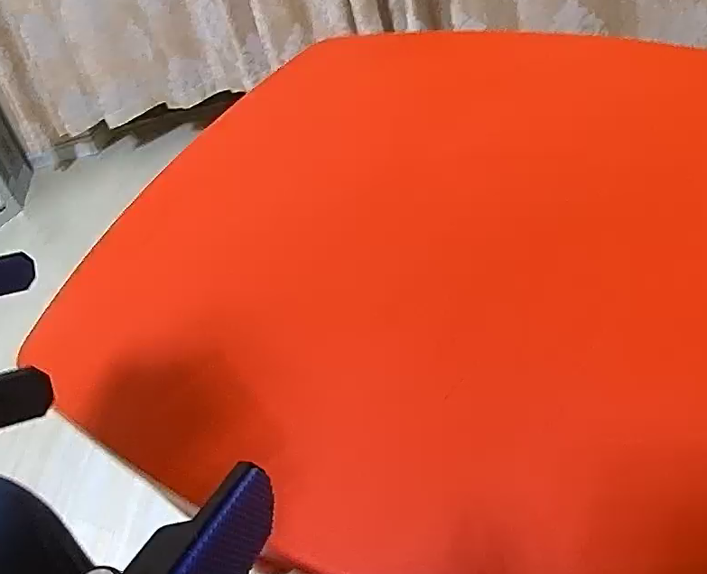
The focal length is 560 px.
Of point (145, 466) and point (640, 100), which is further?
point (640, 100)

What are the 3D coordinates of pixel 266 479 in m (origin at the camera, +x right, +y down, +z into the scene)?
(-0.020, 0.040, 0.112)

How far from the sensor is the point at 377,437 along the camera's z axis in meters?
0.255

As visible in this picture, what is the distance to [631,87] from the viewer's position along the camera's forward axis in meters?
0.403

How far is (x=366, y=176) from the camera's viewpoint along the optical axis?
1.327 ft

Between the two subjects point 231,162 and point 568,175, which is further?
point 231,162

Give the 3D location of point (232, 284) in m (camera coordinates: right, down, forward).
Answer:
(-0.081, -0.002, 0.364)

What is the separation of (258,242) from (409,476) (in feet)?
0.688

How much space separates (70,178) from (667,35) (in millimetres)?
1982

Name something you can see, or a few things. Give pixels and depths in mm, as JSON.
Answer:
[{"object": "orange table", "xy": [546, 268], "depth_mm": 294}]

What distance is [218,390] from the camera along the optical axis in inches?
12.04

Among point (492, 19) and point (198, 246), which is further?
point (492, 19)

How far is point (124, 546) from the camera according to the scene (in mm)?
806

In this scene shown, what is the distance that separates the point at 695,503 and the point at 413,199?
25.7 cm

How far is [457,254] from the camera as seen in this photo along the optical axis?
32.2cm

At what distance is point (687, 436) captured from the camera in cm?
20.4

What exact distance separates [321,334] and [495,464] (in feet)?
0.409

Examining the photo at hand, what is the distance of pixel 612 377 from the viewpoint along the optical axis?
9.29 inches
